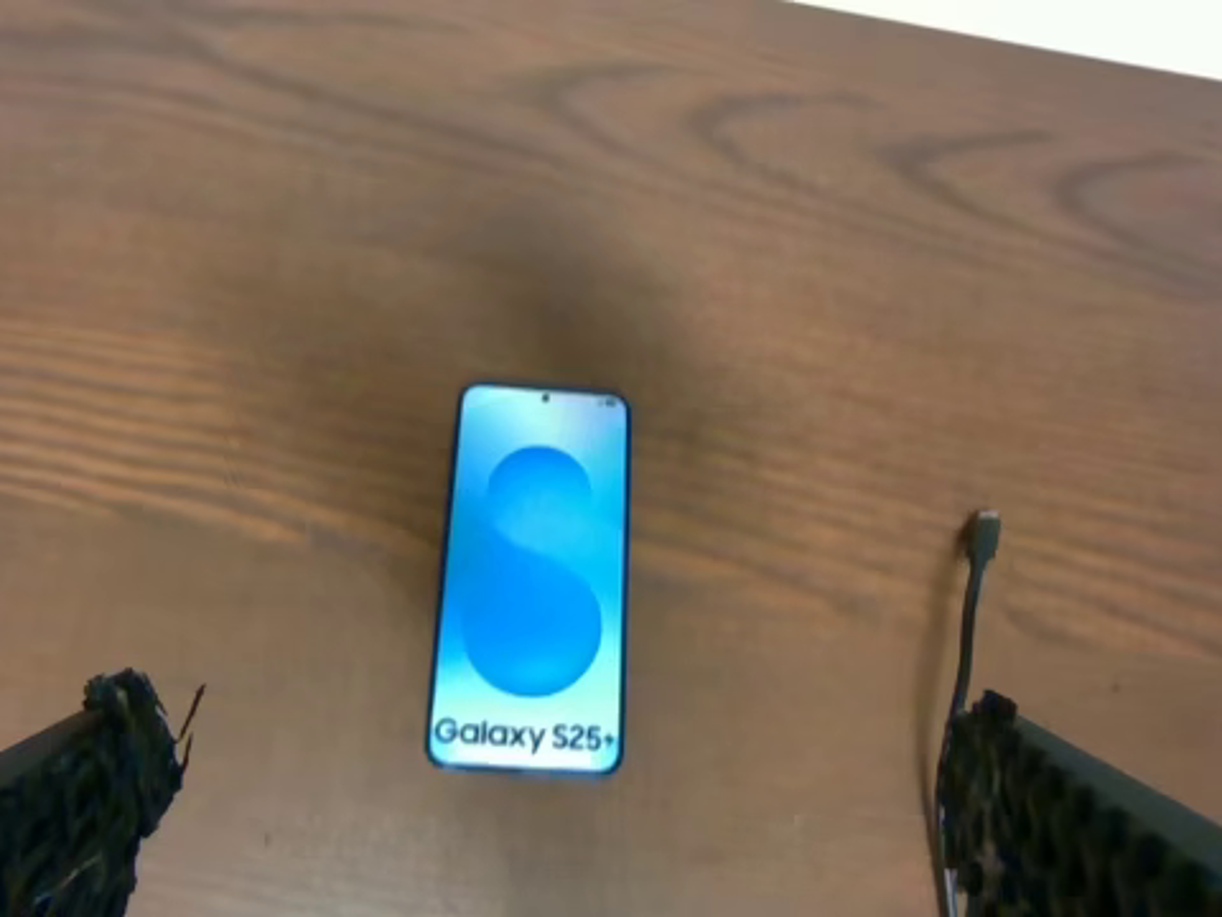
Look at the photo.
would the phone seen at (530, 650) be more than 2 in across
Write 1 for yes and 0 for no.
1
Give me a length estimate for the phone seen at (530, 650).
15.4 cm or so.
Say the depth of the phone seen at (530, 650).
The camera is 32.1 cm from the phone seen at (530, 650).
